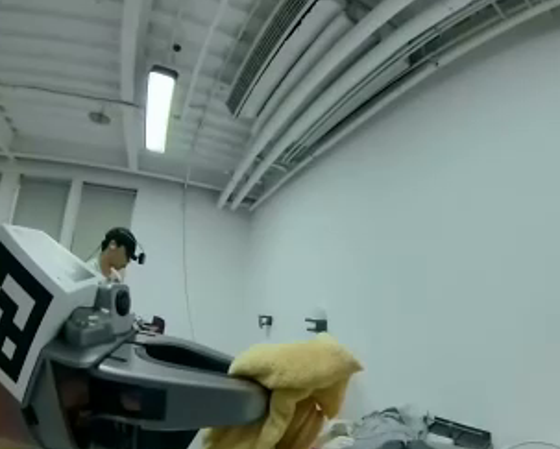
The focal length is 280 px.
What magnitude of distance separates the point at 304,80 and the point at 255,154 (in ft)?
3.23

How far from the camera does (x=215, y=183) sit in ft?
12.46

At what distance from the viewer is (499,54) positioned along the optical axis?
3.325 feet

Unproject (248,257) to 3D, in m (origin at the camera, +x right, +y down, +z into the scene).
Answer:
(-0.412, 0.418, 3.840)

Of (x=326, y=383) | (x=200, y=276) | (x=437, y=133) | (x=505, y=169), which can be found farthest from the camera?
(x=200, y=276)

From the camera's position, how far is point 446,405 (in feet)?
2.67

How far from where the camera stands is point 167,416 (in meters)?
0.14

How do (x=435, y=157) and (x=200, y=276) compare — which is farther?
(x=200, y=276)

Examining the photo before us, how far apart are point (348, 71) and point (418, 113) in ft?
1.54

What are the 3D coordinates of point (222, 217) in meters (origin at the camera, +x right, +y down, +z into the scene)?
(-0.750, -0.105, 4.003)

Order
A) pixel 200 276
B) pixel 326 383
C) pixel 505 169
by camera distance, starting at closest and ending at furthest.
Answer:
pixel 326 383, pixel 505 169, pixel 200 276

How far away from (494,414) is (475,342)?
0.948 feet

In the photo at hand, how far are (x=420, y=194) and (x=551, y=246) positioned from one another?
698 mm

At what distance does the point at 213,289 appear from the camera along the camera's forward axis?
3660 mm

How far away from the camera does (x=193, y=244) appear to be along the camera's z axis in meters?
3.79

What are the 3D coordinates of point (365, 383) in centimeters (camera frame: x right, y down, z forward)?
(40.8, 85.1, 130.7)

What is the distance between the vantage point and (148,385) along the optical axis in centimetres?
14.2

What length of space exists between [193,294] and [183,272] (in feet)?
0.95

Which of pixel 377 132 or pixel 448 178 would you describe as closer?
pixel 448 178

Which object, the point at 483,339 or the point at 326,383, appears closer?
the point at 326,383

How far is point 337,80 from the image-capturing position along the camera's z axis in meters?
1.69

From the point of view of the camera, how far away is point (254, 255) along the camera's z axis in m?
3.60

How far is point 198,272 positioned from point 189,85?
214.5 cm
